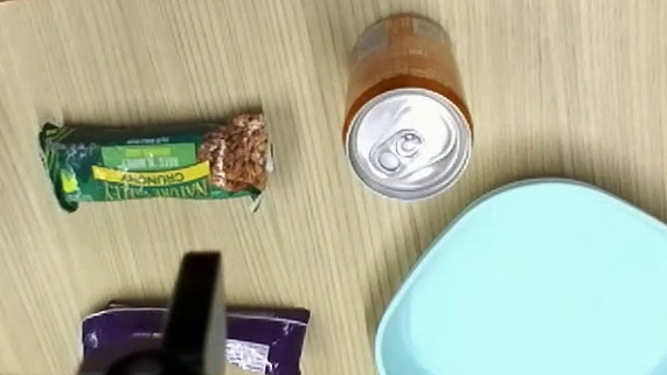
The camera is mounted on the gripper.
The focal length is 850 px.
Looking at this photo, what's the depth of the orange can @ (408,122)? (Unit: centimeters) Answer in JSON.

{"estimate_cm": 36.6}

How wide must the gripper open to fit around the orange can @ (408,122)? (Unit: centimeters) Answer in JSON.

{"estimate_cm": 5.1}

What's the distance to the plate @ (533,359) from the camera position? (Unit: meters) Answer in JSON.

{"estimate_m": 0.539}

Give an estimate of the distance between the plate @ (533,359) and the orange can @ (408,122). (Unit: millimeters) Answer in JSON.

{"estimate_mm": 244}

